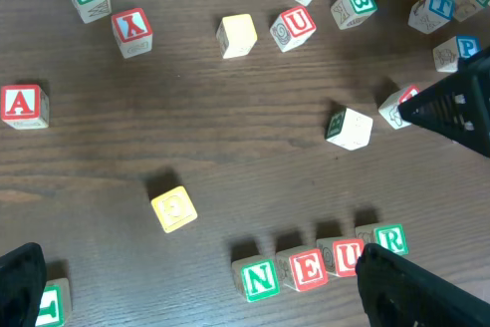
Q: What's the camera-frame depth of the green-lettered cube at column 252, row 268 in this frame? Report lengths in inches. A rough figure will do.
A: 11 inches
